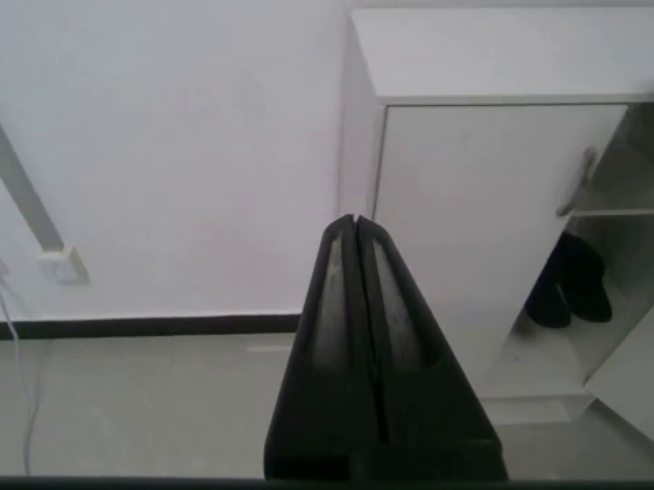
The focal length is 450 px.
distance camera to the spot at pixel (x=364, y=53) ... 42.7 cm.
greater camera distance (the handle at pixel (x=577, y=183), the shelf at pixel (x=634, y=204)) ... The shelf.
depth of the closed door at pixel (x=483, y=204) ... 45.0 cm.
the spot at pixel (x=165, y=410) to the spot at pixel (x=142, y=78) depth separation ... 28.0 cm.
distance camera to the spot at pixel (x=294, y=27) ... 56.3 cm.
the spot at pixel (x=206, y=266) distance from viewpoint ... 84.3 cm.
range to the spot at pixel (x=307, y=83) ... 60.9 cm.
